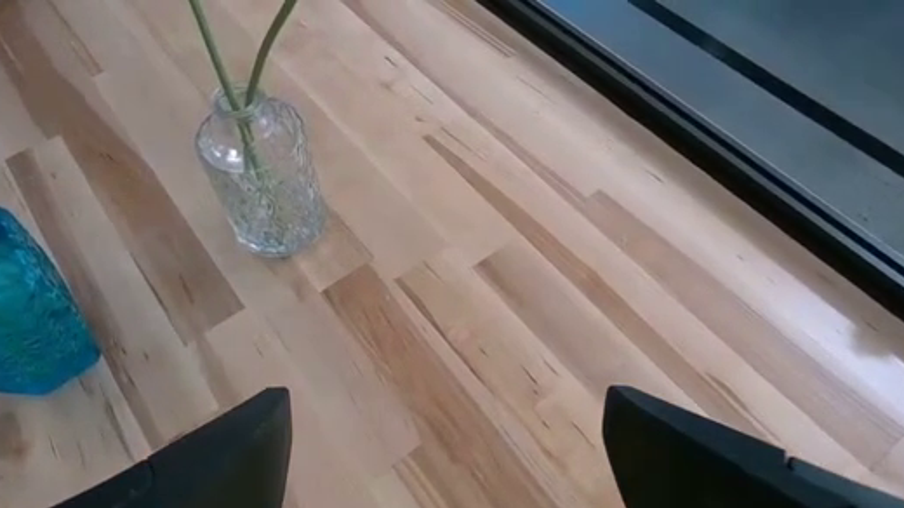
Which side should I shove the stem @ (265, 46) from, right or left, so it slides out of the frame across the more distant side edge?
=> left
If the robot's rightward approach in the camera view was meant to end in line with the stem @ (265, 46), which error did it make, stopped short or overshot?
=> overshot
